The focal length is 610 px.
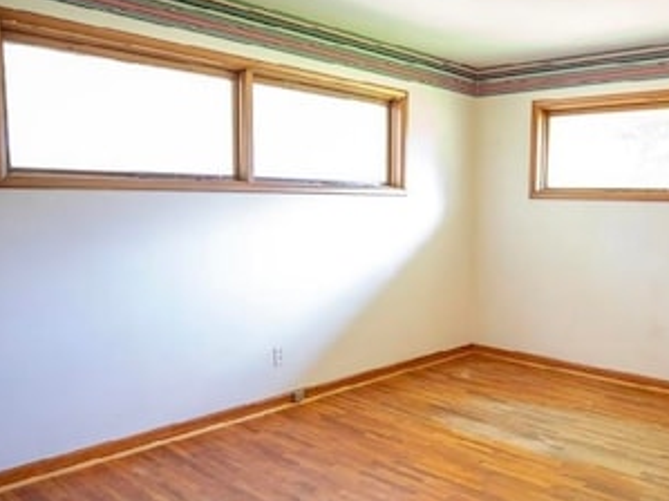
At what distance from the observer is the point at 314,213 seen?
4.19 m

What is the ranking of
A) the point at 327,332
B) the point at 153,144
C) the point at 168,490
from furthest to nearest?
the point at 327,332, the point at 153,144, the point at 168,490

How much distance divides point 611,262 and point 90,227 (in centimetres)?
338

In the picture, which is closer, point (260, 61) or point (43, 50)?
point (43, 50)

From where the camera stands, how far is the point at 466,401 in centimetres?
405

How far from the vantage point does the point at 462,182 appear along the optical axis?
511 centimetres

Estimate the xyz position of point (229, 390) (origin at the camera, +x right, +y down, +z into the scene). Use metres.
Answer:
(-0.59, 0.84, 3.89)

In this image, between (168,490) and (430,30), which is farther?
(430,30)

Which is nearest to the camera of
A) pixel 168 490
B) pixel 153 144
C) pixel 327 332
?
pixel 168 490

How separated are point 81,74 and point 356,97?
1.79m

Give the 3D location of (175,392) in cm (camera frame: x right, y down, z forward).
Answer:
(-84, 80, 368)

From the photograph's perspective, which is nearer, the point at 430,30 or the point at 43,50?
the point at 43,50

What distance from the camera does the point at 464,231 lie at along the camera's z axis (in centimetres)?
518

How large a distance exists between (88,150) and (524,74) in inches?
125

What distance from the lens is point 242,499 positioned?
9.43ft

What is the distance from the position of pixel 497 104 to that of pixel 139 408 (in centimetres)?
346

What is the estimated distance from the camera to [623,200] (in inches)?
166

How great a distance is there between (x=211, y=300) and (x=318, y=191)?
1.00 meters

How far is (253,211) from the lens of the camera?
391 cm

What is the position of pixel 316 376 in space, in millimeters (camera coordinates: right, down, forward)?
(-87, 866, 4292)

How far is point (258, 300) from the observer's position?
3.97 meters

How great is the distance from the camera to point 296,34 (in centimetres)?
398

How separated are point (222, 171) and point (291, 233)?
22.8 inches
